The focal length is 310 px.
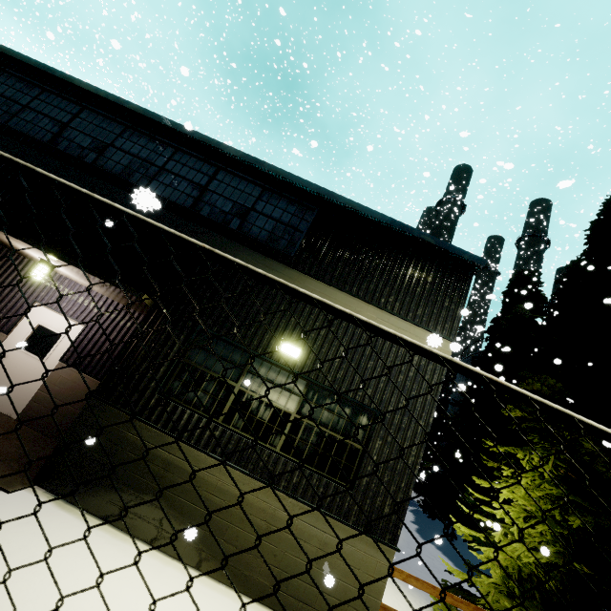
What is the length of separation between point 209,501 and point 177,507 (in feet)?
1.73

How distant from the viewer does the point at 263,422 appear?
19.0 feet

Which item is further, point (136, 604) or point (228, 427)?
point (228, 427)

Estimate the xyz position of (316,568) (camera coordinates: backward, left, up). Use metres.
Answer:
(-5.02, -0.18, -4.32)

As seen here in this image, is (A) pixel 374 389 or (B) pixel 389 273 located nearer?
(A) pixel 374 389

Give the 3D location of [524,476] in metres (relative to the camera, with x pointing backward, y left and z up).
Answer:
(-8.56, -6.14, -4.80)

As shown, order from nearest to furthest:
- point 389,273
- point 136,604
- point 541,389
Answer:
1. point 136,604
2. point 389,273
3. point 541,389

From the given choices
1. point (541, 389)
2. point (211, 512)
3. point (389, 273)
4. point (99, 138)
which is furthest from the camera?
point (541, 389)

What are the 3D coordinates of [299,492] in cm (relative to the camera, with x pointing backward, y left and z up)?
(-536, 11, -327)

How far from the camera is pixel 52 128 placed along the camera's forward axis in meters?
7.53

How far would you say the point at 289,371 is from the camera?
6.16 m

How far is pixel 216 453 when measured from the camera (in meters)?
5.42

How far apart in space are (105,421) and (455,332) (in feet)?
23.2

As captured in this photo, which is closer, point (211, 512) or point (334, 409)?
point (211, 512)

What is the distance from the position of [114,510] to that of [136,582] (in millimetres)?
1355

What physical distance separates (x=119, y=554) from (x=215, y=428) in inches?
81.1

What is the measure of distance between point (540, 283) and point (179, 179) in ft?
70.7

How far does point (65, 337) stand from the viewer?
7762 millimetres

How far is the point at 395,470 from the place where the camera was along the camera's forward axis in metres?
5.62

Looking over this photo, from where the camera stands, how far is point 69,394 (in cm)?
730

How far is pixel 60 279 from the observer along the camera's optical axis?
8.20 meters

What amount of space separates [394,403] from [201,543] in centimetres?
410

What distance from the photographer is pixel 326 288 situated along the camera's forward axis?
669cm
